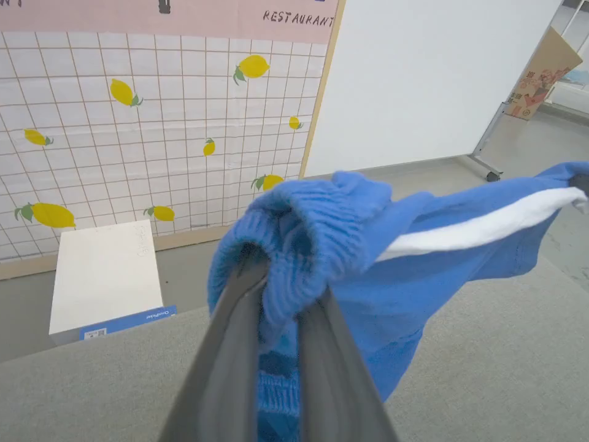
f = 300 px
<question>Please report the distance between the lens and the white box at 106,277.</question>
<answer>about 66.9 cm</answer>
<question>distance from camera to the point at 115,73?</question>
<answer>about 54.8 cm</answer>
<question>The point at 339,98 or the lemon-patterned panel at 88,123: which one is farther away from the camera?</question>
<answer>the point at 339,98</answer>
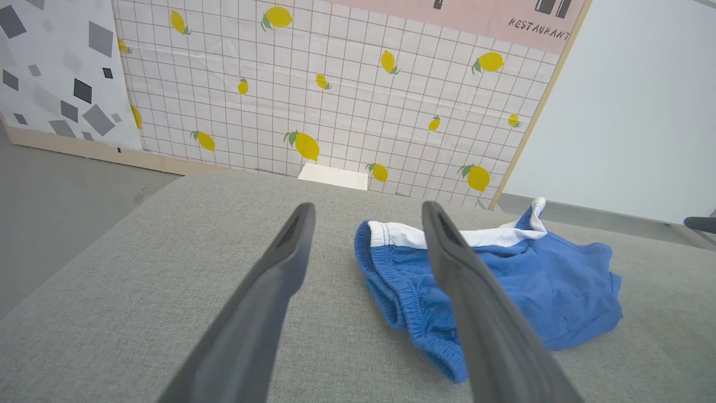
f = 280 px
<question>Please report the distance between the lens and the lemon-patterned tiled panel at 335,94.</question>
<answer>about 83.6 cm</answer>
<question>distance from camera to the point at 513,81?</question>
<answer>about 78.5 cm</answer>
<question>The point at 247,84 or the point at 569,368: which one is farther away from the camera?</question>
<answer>the point at 247,84</answer>
